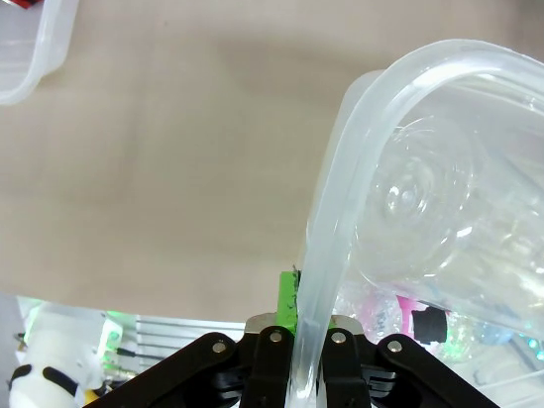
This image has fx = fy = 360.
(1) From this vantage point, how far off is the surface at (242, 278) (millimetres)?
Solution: Maybe 419 mm.
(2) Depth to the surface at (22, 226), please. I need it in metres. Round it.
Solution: Depth: 0.35 m.
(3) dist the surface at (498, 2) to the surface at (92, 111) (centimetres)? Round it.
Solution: Looks like 47 cm.
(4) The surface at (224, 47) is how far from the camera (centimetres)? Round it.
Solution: The surface at (224, 47) sits about 31 cm away.
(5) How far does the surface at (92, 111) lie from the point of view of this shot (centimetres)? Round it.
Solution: The depth is 32 cm.
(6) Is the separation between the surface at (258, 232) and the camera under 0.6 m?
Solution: Yes.
